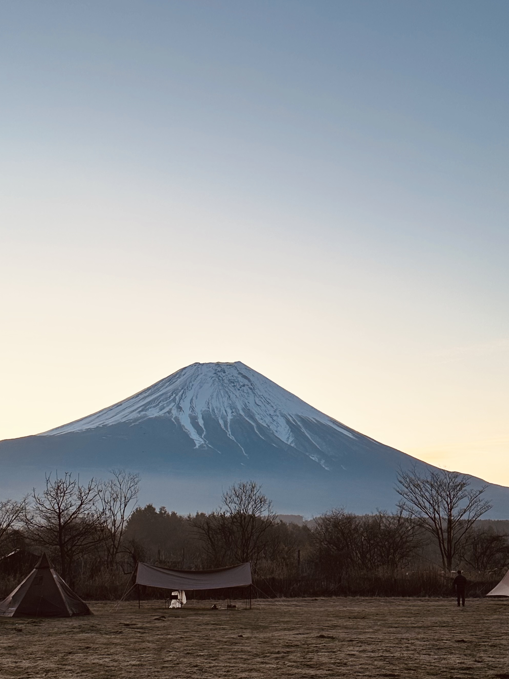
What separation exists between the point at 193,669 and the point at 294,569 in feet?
91.5

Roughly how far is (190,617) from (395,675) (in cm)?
1370

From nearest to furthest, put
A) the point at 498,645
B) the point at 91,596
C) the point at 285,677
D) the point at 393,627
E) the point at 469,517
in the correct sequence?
the point at 285,677 → the point at 498,645 → the point at 393,627 → the point at 91,596 → the point at 469,517

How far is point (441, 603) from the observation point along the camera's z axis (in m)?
33.6

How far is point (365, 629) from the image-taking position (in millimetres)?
22219

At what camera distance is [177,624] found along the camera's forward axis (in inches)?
945

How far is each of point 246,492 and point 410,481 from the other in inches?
532

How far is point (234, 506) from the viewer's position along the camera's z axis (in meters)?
73.9

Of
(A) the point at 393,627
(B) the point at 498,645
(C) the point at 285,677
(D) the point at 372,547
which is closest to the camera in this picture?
(C) the point at 285,677

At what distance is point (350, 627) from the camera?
2272cm

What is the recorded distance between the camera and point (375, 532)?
53.1 m

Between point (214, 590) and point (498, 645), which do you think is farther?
point (214, 590)

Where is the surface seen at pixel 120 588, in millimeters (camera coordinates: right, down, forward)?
(-6009, 11224, 36115)

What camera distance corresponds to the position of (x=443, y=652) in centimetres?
1714

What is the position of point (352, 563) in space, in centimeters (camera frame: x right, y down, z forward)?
(579, 1338, 4824)

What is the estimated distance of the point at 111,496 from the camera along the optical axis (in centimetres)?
5473

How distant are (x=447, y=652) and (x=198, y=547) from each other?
179 feet

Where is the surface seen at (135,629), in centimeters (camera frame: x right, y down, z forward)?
(-334, 816, 2247)

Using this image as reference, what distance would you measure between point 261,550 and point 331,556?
5.91 metres

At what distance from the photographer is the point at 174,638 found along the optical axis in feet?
66.0

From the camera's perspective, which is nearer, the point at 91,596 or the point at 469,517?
the point at 91,596

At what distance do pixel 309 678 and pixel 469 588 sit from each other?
2753cm

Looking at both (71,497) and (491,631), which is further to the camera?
(71,497)
